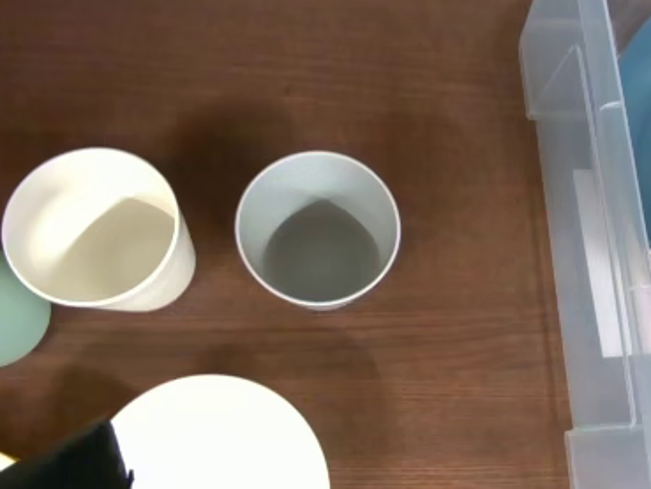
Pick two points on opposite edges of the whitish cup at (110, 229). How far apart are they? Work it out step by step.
Physical size: about 8.1 cm
Opposite edges: (2, 229), (186, 229)
Size in pixels = 186 - 2 = 184 px
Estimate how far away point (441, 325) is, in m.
0.352
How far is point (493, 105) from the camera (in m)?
0.397
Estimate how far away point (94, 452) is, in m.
0.087
